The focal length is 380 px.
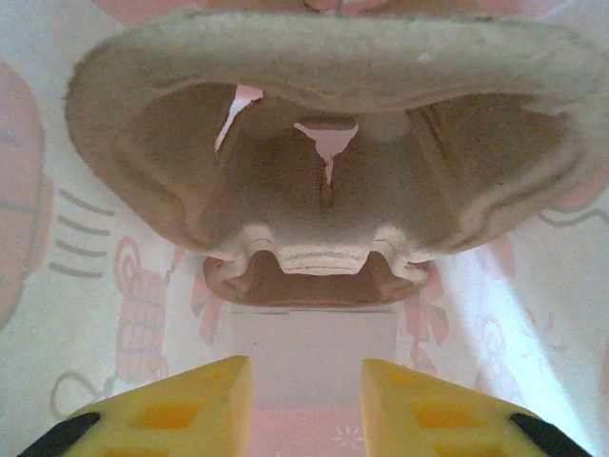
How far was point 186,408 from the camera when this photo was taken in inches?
2.69

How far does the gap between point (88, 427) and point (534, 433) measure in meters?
0.071

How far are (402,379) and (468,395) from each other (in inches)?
0.50

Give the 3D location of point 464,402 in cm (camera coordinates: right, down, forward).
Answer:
(3.0, 3.1, 6.8)

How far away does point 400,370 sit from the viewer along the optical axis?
0.081 meters

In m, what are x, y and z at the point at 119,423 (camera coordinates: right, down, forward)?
(-0.030, 0.031, 0.061)

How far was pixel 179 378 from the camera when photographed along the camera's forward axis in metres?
0.077

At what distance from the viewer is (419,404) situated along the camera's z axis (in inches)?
2.70

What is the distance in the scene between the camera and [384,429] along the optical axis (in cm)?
6.9

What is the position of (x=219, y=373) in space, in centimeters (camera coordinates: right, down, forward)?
(-1.8, 3.0, 8.0)

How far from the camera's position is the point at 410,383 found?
0.075 meters

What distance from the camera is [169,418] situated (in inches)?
2.77

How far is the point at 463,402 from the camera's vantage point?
0.069 meters

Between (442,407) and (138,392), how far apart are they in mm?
58

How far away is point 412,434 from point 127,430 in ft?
0.148

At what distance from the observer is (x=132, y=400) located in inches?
2.70

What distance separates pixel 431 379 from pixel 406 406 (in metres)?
0.013
